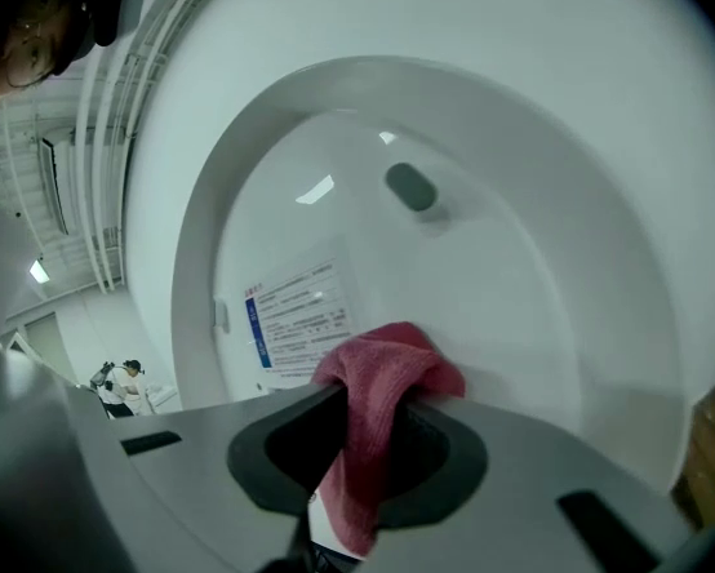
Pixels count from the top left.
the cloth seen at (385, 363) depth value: 92 mm
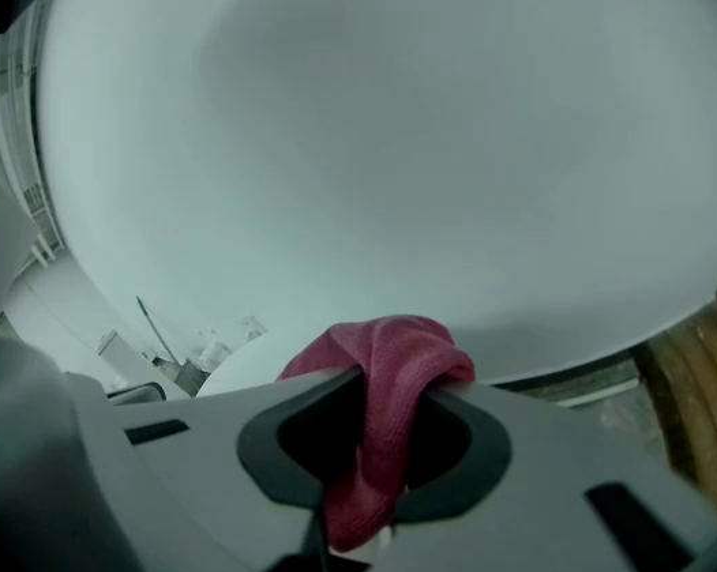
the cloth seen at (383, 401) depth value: 89 mm
